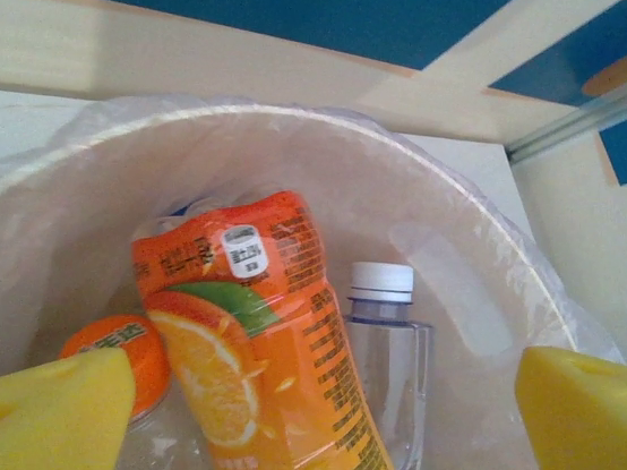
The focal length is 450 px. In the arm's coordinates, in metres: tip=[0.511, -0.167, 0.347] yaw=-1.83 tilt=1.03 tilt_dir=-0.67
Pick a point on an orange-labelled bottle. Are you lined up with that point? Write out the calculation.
Orange-labelled bottle: pixel (260, 352)
Spot straight below the gripper: (237, 384)
Offset right in the image ≈ 0.004 m
Offset up in the image ≈ 0.008 m
Image right, in the arm's axes = (cos(yaw), sin(yaw)) = (cos(-1.83), sin(-1.83)) = (-0.256, -0.967)
Image up, in the arm's axes = (-sin(yaw), cos(yaw)) = (0.967, -0.256)
Move = offset right × image right + offset up × image up = 0.004 × (-0.256, -0.967) + 0.008 × (0.967, -0.256) = (0.007, -0.006) m
Target = tip + move = (0.511, -0.167) + (0.007, -0.006) = (0.518, -0.173) m
Length of the move = √(0.007² + (-0.006)²) = 0.009 m
Lined up (within 0.02 m)? 0.009 < 0.02, so yes
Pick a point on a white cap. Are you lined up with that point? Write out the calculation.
White cap: pixel (381, 280)
Spot straight below the gripper: (237, 384)
Offset right in the image ≈ 0.084 m
Offset up in the image ≈ 0.052 m
Image right, in the arm's axes = (cos(yaw), sin(yaw)) = (cos(-1.83), sin(-1.83)) = (-0.256, -0.967)
Image up, in the arm's axes = (-sin(yaw), cos(yaw)) = (0.967, -0.256)
Move = offset right × image right + offset up × image up = 0.084 × (-0.256, -0.967) + 0.052 × (0.967, -0.256) = (0.029, -0.095) m
Target = tip + move = (0.511, -0.167) + (0.029, -0.095) = (0.540, -0.262) m
Length of the move = √(0.029² + (-0.095)²) = 0.099 m
Lined up (within 0.02 m)? 0.099 ≥ 0.02, so no
